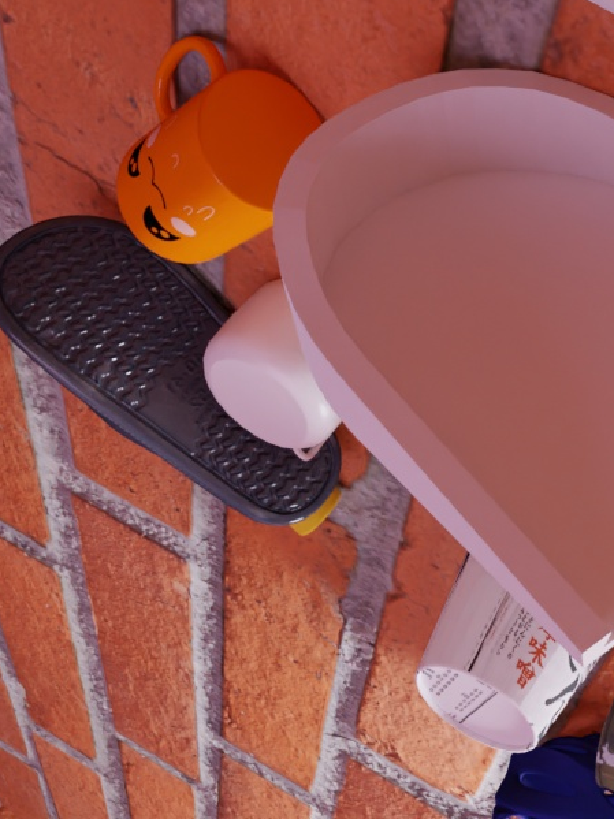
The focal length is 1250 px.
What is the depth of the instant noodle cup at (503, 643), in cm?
80.8
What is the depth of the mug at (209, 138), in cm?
67.3
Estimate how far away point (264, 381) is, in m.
0.753
